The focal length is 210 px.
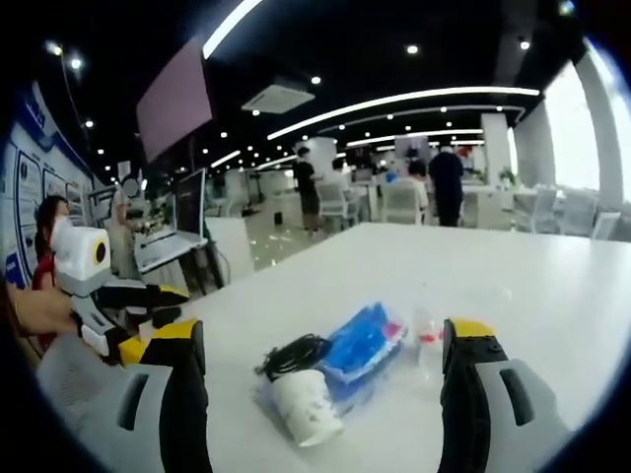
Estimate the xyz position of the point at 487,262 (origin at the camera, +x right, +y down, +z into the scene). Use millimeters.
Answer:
(517, 95, 492)

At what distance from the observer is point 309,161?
3.594 metres

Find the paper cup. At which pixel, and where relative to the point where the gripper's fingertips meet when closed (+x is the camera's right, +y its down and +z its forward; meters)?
(301, 406), offset (-0.031, 0.122, 0.029)

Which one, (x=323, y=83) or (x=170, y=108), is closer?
(x=170, y=108)

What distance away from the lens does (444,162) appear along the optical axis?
6.935 ft

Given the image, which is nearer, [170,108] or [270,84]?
[170,108]

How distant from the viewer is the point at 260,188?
5.520 m

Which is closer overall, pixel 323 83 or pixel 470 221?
pixel 470 221

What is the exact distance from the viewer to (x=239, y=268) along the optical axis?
2.037 m

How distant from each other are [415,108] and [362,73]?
2178mm

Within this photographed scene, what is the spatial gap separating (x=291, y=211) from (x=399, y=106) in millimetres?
3966

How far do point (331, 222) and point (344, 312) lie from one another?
3.162 metres

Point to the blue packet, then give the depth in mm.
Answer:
(360, 347), 276 mm

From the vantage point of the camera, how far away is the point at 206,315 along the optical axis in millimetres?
442

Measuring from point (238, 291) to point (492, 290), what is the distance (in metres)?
0.689

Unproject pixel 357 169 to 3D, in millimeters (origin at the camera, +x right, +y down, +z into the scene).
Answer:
(653, -1100, 3566)

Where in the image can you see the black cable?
(291, 353)

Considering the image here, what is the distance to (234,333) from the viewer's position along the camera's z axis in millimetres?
377

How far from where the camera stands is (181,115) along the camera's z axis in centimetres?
51.0

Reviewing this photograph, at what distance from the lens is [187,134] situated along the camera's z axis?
537 mm
